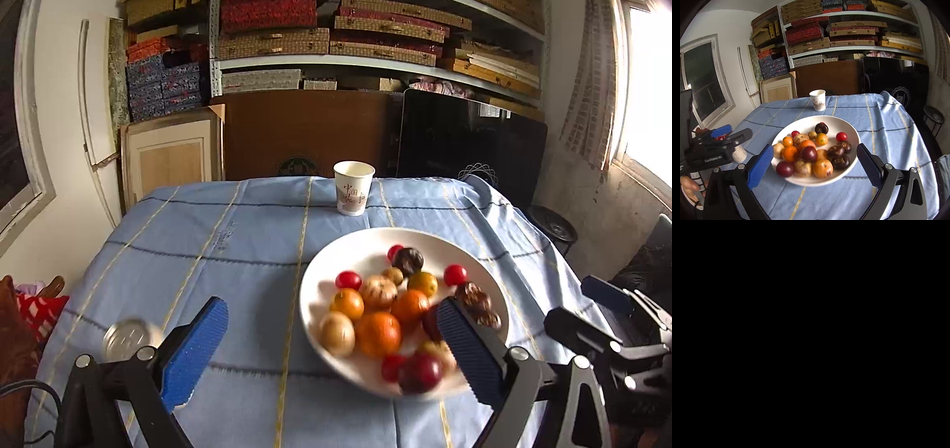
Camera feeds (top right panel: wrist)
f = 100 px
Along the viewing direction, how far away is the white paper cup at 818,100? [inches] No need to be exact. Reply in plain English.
Measured from the camera, the white paper cup at 818,100 is 18 inches away.

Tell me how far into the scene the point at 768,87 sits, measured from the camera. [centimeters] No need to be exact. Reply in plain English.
From the lens, the point at 768,87 is about 141 centimeters away.

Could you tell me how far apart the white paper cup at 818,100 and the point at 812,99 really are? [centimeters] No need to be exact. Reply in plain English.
The straight-line distance between the white paper cup at 818,100 and the point at 812,99 is 3 centimeters.

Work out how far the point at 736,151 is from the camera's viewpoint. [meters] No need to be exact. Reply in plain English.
Looking through the camera, the point at 736,151 is about 0.26 meters away.

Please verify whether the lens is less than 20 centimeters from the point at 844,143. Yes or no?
no

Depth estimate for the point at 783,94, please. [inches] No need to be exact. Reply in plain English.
Measured from the camera, the point at 783,94 is 54 inches away.

